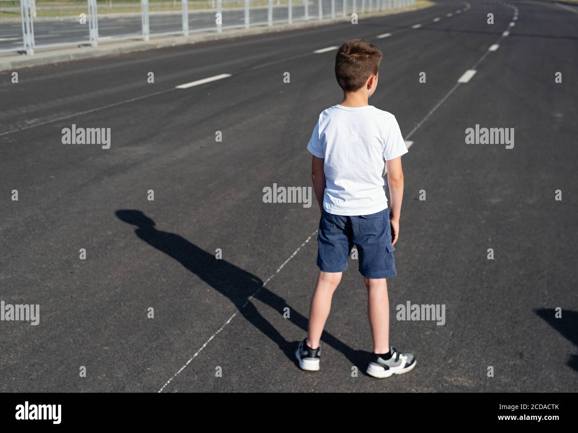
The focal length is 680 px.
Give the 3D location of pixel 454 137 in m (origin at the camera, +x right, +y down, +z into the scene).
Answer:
(2.38, -1.14, 9.82)

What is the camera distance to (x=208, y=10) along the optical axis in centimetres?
2566

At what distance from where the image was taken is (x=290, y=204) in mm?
6805

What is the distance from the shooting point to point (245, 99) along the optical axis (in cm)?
1227

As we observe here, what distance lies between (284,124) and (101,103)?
3.22m

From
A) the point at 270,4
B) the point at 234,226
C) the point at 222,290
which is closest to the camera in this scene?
the point at 222,290

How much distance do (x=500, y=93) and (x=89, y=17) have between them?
37.9ft

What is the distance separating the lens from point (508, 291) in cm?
490

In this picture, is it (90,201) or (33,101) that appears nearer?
(90,201)

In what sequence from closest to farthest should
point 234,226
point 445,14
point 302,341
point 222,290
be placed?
1. point 302,341
2. point 222,290
3. point 234,226
4. point 445,14

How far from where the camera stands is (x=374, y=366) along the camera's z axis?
382 cm

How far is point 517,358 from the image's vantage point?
3992mm

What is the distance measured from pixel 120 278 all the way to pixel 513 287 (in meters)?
2.88

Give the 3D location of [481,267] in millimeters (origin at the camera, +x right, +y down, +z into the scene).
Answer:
(1512, 398, 5340)

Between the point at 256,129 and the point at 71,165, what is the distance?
3062 mm

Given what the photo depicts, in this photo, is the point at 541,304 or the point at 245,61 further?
the point at 245,61

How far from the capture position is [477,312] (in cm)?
456

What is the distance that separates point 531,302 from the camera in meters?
4.72

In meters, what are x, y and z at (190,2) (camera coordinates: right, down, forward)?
(-3.57, -7.71, 24.51)

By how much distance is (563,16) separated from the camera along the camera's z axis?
4520 centimetres

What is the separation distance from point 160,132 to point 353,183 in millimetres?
6305

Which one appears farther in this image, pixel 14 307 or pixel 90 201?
pixel 90 201

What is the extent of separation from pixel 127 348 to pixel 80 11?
16.8 meters
